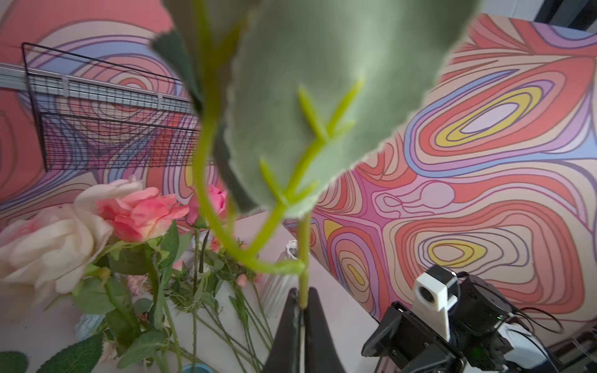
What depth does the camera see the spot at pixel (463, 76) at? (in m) Seen from the camera, the spot at pixel (463, 76) lies at a depth of 0.60 m.
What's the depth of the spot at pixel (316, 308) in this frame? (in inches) The distance from the camera to the spot at pixel (316, 308) is 3 in.
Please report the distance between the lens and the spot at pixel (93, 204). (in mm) Seen from the camera, the spot at pixel (93, 204) lies at a depth of 213 mm.
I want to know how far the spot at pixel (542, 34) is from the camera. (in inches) The distance from the camera to the spot at pixel (542, 34) is 20 in.
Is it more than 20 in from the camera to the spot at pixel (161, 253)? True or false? false
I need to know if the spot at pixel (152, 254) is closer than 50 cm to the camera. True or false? true
